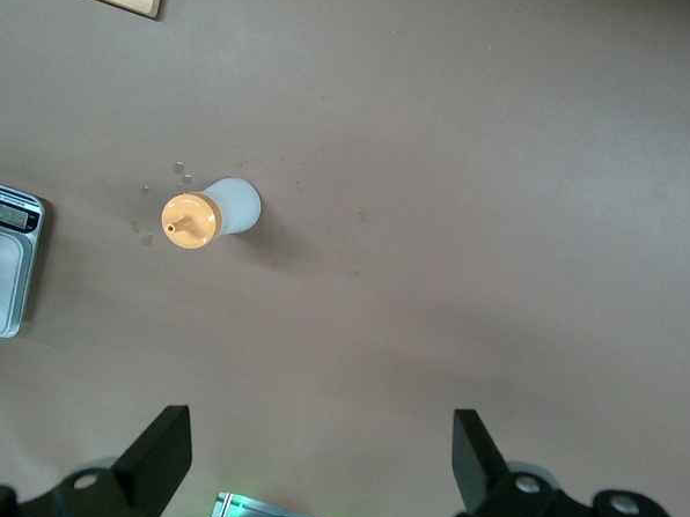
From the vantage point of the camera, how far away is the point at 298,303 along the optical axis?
2.017 ft

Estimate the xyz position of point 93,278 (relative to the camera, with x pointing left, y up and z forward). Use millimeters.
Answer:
(346, -27, 619)

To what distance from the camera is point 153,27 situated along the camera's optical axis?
54.7 centimetres

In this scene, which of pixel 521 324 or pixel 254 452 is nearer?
pixel 521 324

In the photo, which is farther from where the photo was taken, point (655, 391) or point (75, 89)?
point (655, 391)

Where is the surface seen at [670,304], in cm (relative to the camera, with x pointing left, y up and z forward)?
(-44.3, -6.3, 59.4)

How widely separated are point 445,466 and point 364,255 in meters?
0.34

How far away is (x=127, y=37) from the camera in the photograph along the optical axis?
1.807 feet

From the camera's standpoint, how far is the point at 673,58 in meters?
0.53

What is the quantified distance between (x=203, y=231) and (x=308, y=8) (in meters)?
0.31

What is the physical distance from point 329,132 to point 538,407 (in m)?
0.48

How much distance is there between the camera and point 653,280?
58.8cm

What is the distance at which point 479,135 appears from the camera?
1.832ft

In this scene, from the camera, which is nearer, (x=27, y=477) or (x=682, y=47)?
(x=682, y=47)

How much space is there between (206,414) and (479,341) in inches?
15.99

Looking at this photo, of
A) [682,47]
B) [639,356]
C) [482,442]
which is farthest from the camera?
[639,356]

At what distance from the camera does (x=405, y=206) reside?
0.58m

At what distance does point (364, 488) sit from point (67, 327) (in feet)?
1.60

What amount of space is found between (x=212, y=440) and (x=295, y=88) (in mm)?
511

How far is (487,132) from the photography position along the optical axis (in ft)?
1.83

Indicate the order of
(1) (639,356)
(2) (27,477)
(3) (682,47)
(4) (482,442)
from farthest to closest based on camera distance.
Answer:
(2) (27,477) → (1) (639,356) → (3) (682,47) → (4) (482,442)

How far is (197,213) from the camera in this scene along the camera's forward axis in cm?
42.9

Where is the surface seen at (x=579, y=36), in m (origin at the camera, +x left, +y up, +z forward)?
(-0.284, 0.269, 0.529)
